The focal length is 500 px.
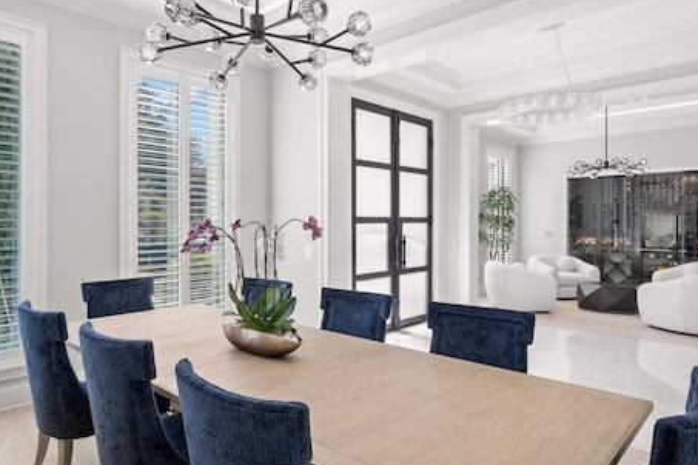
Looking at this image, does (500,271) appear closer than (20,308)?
No

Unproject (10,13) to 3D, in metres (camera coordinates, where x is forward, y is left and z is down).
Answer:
(3.22, 2.33, -1.51)

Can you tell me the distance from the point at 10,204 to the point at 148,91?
1393mm

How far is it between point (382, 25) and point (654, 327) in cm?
505

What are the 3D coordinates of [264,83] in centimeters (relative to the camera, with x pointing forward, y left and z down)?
(491, 86, -150)

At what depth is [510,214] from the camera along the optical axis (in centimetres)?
926

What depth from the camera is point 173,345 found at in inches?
88.2

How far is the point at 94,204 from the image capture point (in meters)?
3.67

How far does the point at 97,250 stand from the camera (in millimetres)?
3690

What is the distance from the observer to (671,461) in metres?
0.98

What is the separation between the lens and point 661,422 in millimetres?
988

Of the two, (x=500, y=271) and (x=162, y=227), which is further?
(x=500, y=271)

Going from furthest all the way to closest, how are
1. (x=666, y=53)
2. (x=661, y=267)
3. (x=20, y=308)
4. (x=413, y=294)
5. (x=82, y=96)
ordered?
(x=661, y=267) → (x=413, y=294) → (x=666, y=53) → (x=82, y=96) → (x=20, y=308)

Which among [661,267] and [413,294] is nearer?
[413,294]

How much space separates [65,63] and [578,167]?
739 centimetres

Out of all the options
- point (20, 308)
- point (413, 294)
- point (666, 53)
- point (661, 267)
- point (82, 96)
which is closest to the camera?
point (20, 308)

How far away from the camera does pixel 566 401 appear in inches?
64.6

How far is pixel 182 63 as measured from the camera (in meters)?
4.17

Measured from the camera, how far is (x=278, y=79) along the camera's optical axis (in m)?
4.86

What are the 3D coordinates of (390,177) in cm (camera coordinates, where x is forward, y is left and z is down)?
(584, -47, -64)

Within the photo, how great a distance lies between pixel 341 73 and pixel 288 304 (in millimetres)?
2862

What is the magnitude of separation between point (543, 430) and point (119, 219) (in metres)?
3.42

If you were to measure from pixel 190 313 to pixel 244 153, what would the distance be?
2166 millimetres
